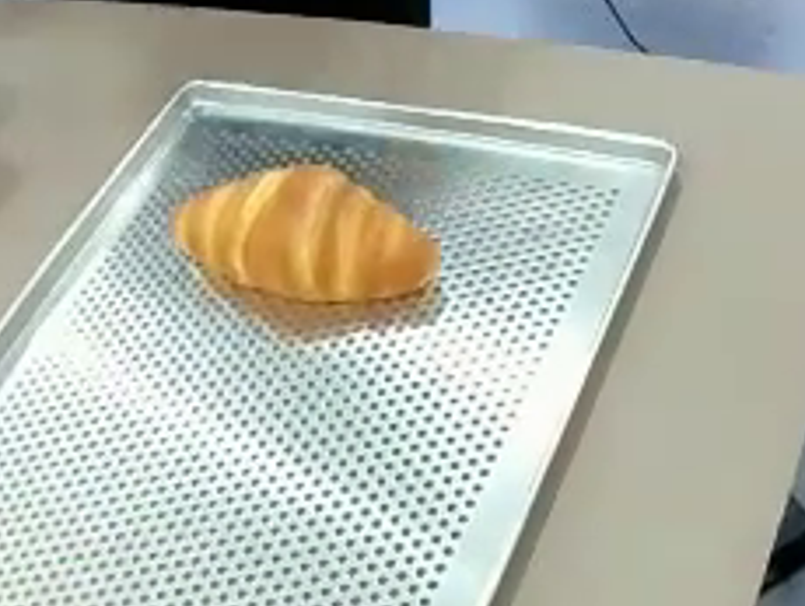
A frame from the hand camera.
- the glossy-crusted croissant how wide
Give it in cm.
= 7.1
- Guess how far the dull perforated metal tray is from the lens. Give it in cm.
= 53.3
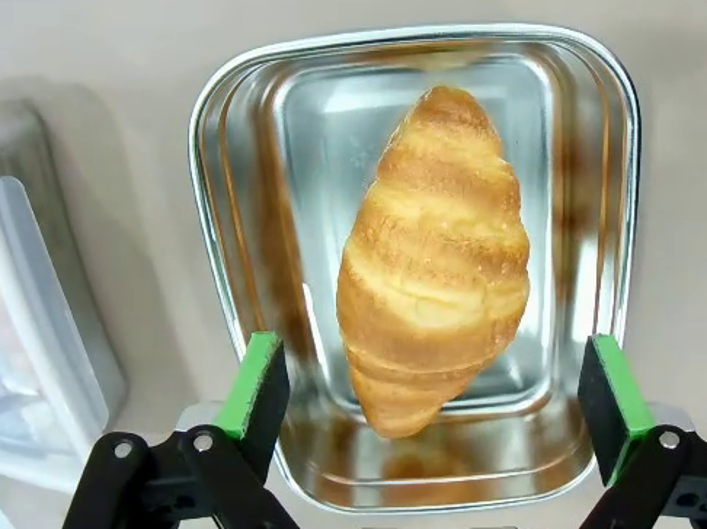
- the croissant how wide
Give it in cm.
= 6.3
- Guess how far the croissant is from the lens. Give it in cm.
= 15.8
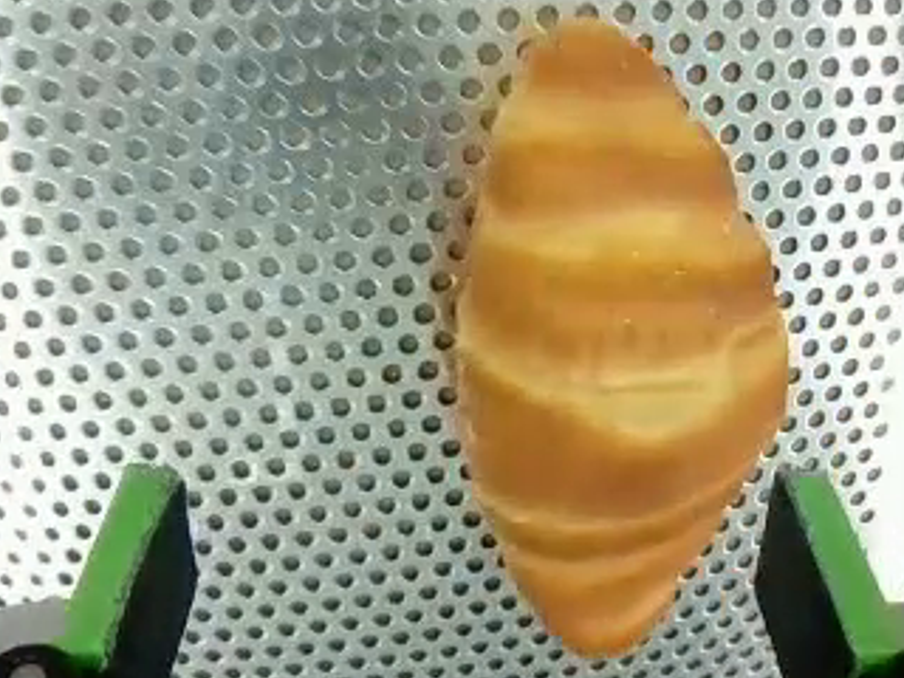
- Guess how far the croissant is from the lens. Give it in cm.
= 17.7
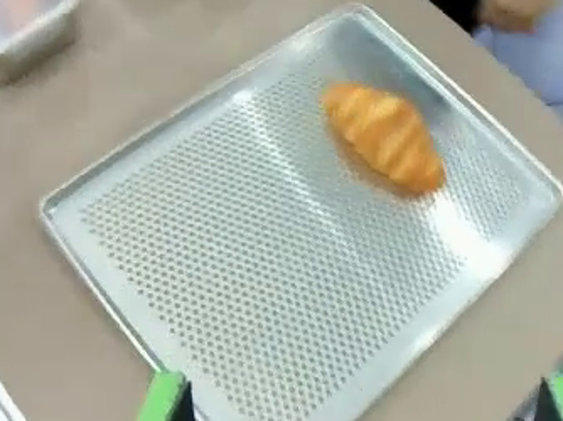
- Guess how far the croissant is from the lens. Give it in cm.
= 53.9
